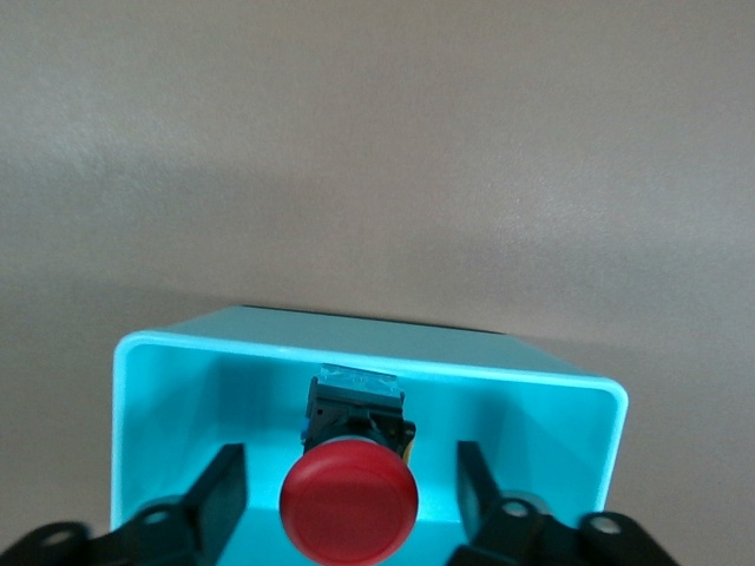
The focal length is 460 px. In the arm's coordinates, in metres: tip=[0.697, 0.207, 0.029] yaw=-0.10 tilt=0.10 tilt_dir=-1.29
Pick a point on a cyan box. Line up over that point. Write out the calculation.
Cyan box: pixel (354, 342)
Spot straight below the gripper: (352, 460)
Error right in the picture ≈ 0.002 m
Error up in the picture ≈ 0.048 m
Picture right, in the arm's axes = (cos(yaw), sin(yaw)) = (cos(-0.10), sin(-0.10)) = (0.995, -0.100)
Picture up, in the arm's axes = (-sin(yaw), cos(yaw)) = (0.100, 0.995)
Move = error right × picture right + error up × picture up = 0.002 × (0.995, -0.100) + 0.048 × (0.100, 0.995) = (0.007, 0.048) m
Target = tip + move = (0.697, 0.207) + (0.007, 0.048) = (0.704, 0.255) m
Distance to move = √(0.007² + 0.048²) = 0.049 m
Lined up to begin with (within 0.02 m)? 0.049 ≥ 0.02, so no
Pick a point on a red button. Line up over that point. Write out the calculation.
Red button: pixel (349, 501)
Spot straight below the gripper: (352, 460)
Error right in the picture ≈ 0.001 m
Error up in the picture ≈ 0.013 m (measured parallel to the ground, though from here the point appears below the landing spot)
Picture right, in the arm's axes = (cos(yaw), sin(yaw)) = (cos(-0.10), sin(-0.10)) = (0.995, -0.100)
Picture up, in the arm's axes = (-sin(yaw), cos(yaw)) = (0.100, 0.995)
Move = error right × picture right + error up × picture up = 0.001 × (0.995, -0.100) + 0.013 × (0.100, 0.995) = (0.002, 0.013) m
Target = tip + move = (0.697, 0.207) + (0.002, 0.013) = (0.699, 0.220) m
Distance to move = √(0.002² + 0.013²) = 0.013 m
Lined up to begin with (within 0.02 m)? 0.013 < 0.02, so yes
